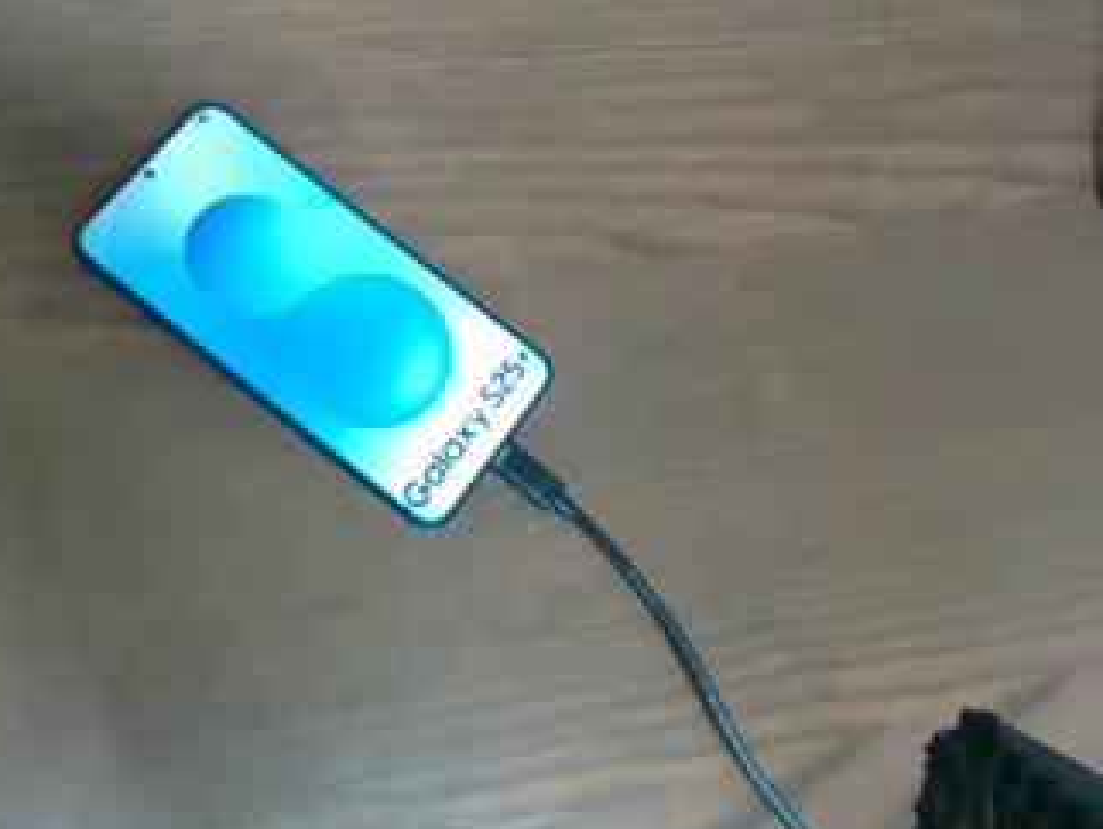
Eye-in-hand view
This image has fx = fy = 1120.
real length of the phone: 15.4 centimetres
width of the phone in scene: 7.3 centimetres
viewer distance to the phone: 37.7 centimetres
